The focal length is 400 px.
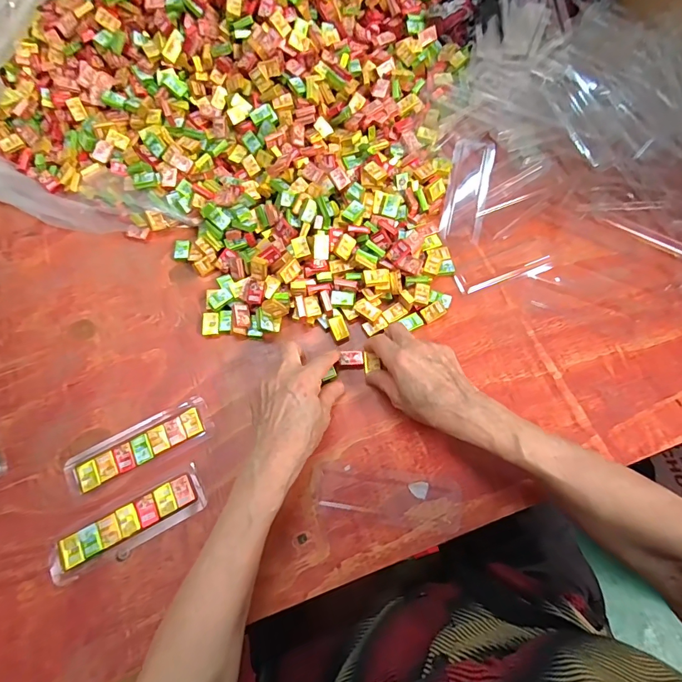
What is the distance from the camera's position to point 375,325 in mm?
438

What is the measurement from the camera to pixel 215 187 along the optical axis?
1.582 ft

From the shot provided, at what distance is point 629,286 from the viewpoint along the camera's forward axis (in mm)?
472

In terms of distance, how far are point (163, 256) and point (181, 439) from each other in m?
0.220

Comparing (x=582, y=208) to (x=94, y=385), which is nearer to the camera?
(x=94, y=385)

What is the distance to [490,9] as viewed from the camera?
0.609 meters

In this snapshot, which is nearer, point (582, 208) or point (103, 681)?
point (103, 681)

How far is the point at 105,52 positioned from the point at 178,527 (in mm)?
580

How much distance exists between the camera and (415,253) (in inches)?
17.76

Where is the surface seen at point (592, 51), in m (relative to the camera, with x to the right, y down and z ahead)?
(0.336, -0.387, 0.537)

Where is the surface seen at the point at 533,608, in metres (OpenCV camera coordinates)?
(0.186, 0.259, 0.388)

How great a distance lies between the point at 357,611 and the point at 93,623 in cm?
26.3

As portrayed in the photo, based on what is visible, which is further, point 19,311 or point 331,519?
point 19,311

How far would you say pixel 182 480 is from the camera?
0.377 metres

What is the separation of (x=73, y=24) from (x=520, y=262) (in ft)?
2.079

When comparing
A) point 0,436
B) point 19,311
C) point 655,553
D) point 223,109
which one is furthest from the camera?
point 223,109

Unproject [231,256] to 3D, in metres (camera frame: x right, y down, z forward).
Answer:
(-0.124, -0.096, 0.452)

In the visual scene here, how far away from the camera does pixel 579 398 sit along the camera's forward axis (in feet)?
1.371

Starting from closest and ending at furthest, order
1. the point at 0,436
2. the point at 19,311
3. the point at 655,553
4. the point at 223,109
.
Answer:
1. the point at 655,553
2. the point at 0,436
3. the point at 19,311
4. the point at 223,109

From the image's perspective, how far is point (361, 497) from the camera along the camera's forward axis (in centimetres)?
37.9

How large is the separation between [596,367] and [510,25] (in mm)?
493

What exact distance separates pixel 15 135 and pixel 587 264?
731 mm

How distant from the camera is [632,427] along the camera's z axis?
40.4 cm
